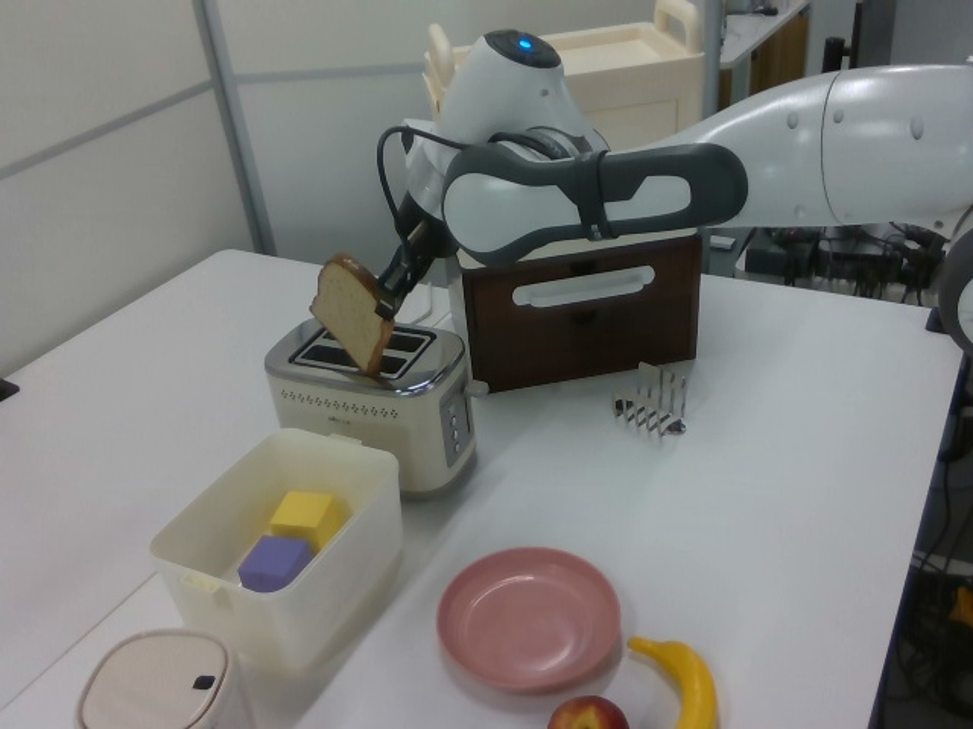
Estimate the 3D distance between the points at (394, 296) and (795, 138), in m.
0.45
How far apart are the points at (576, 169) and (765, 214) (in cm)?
14.3
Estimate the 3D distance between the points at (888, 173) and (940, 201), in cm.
4.0
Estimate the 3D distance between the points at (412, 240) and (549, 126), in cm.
19.8
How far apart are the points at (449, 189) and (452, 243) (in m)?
0.18
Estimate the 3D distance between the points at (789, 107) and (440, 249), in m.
0.39
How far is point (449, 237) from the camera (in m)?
0.93
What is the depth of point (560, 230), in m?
0.73
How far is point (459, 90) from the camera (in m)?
0.82
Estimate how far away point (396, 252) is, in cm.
97.3
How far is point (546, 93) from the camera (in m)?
0.80
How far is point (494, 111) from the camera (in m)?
0.81
